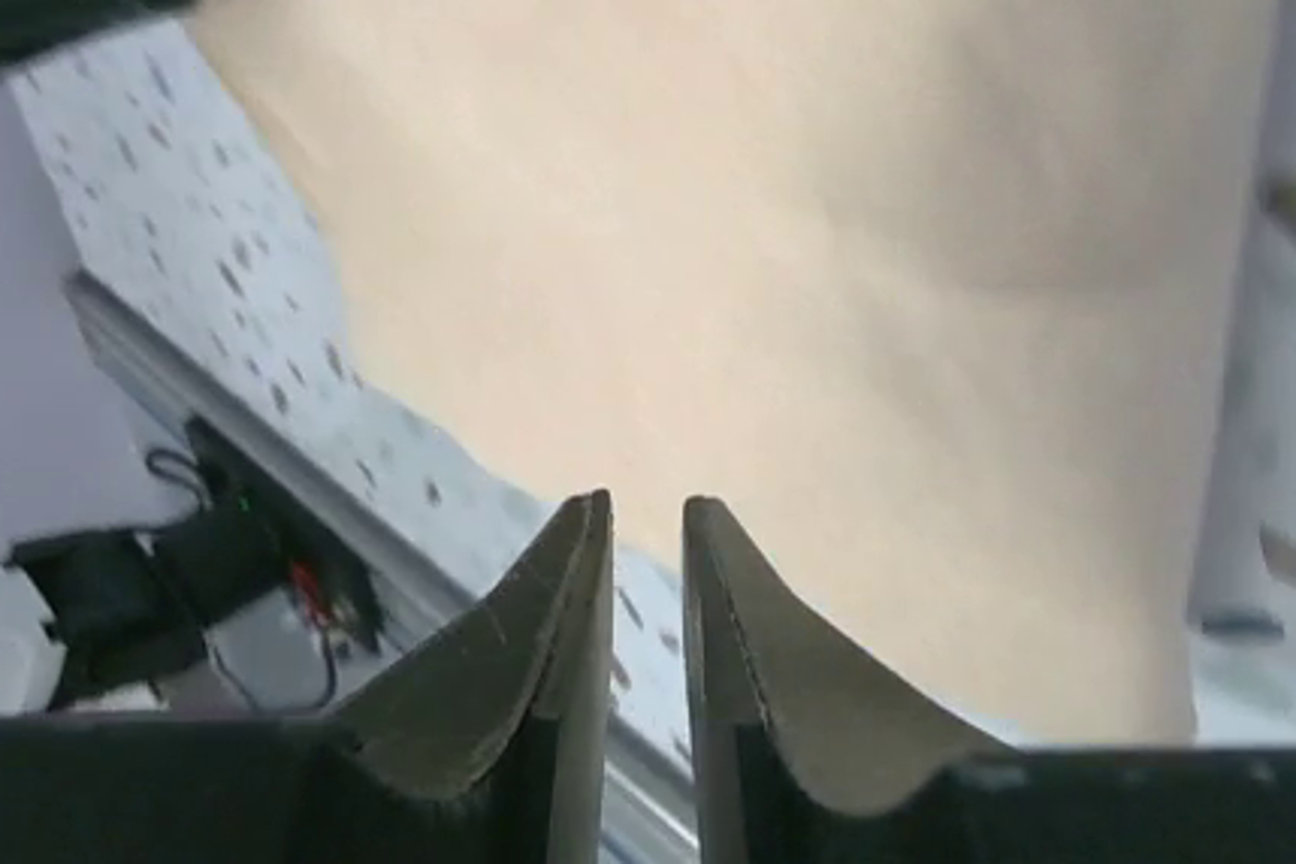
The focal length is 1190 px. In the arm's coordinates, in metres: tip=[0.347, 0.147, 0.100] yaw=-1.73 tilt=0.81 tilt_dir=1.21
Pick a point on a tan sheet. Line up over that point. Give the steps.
Tan sheet: at (741, 25)
Spot straight below the gripper: (996, 263)
Error right in the picture ≈ -0.059 m
Error up in the picture ≈ 0.020 m
Picture right, in the arm's axes = (cos(yaw), sin(yaw)) = (cos(-1.73), sin(-1.73)) = (-0.159, -0.987)
Picture up, in the arm's axes = (-sin(yaw), cos(yaw)) = (0.987, -0.159)
Move = error right × picture right + error up × picture up = -0.059 × (-0.159, -0.987) + 0.020 × (0.987, -0.159) = (0.029, 0.055) m
New position = tip + move = (0.347, 0.147) + (0.029, 0.055) = (0.376, 0.202) m
Length of the move = √(0.029² + 0.055²) = 0.062 m
Lined up already (within 0.02 m)? 0.062 ≥ 0.02, so no
